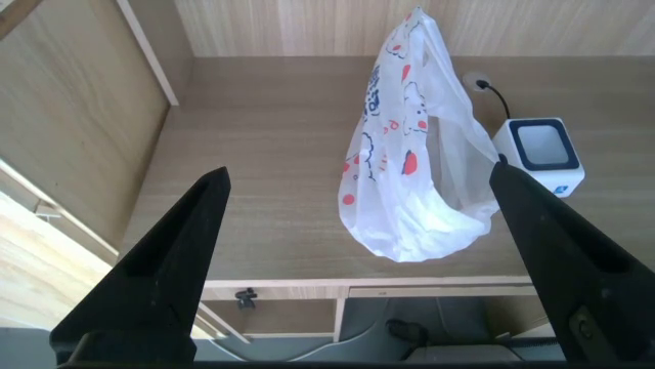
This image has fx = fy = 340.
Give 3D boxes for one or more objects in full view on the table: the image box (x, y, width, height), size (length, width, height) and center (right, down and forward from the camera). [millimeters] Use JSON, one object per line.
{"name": "white plastic bag", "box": [339, 7, 159, 254], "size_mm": [340, 205, 162], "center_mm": [140, -68, 479]}

